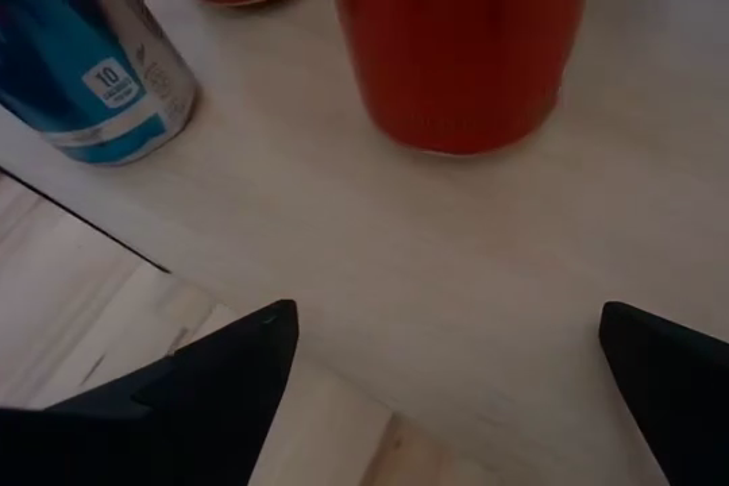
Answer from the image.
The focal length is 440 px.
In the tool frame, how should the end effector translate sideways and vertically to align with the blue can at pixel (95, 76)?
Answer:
4.0 in to the left / 2.3 in up
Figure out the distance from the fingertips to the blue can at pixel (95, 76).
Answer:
4.8 in
